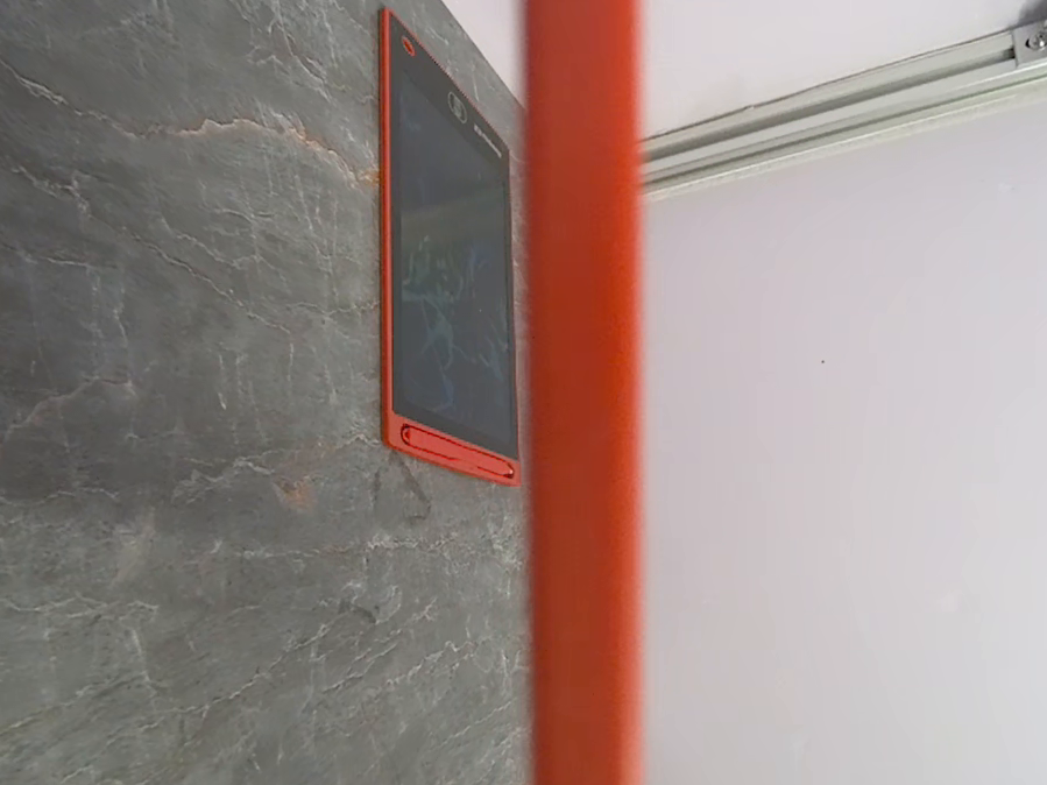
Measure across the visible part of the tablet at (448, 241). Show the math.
True span ≈ 22.4 cm
Edges: (446, 75), (451, 469)
Apparent span = √((451 − 446)² + (469 − 75)²) = 394 px
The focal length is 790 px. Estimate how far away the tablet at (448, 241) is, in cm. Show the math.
Depth = focal length × true span ÷ apparent span = 790 × 22.4 ÷ 394 = 44.9 cm
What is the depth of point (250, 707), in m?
0.287
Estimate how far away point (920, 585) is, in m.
0.580
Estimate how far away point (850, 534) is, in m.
0.602
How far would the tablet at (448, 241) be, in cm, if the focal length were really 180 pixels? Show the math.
Depth = focal length × true span ÷ apparent span = 180 × 22.4 ÷ 394 = 10.2 cm
